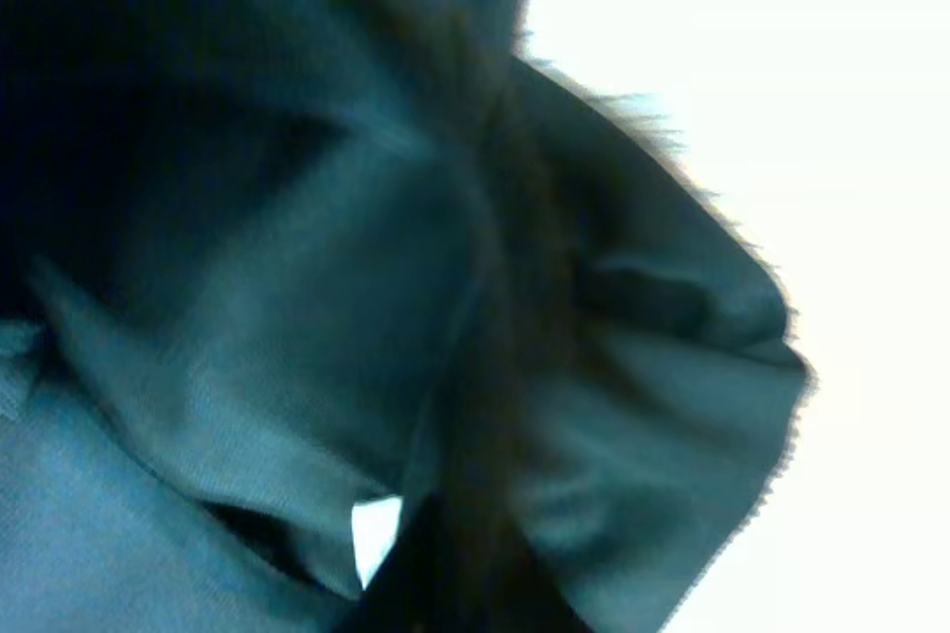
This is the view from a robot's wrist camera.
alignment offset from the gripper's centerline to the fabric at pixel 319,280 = left: 3.5 centimetres / up: 2.1 centimetres
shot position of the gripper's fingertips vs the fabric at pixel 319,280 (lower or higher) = lower
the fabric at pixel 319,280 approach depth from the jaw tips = 5.8 centimetres
